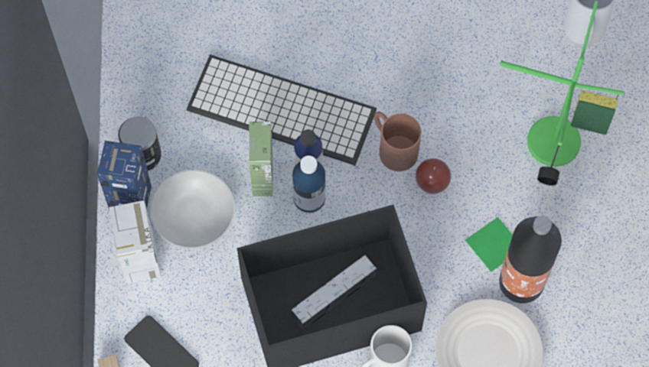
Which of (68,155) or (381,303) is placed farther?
(68,155)

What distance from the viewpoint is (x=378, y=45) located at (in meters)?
3.211

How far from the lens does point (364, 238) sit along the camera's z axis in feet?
9.843

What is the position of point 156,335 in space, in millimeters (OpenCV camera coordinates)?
(-317, 286, 2966)

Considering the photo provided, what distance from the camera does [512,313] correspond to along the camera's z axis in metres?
2.975

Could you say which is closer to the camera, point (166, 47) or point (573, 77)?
point (573, 77)

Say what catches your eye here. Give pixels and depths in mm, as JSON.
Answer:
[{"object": "keyboard", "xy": [282, 106], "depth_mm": 3142}, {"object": "mug", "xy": [399, 141], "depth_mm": 3125}]

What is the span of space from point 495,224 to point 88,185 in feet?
4.083

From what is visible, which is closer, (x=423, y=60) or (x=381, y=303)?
(x=381, y=303)

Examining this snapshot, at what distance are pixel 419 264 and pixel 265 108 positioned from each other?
0.442 m

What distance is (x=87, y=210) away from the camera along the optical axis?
12.701 feet

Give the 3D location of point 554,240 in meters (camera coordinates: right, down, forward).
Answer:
(0.405, 0.100, 2.771)

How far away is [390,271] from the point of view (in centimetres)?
302.1

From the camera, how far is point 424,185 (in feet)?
9.981

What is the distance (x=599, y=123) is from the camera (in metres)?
2.941

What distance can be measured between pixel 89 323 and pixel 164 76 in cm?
83.3

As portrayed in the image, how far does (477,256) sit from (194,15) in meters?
0.769

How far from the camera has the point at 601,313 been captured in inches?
117.83
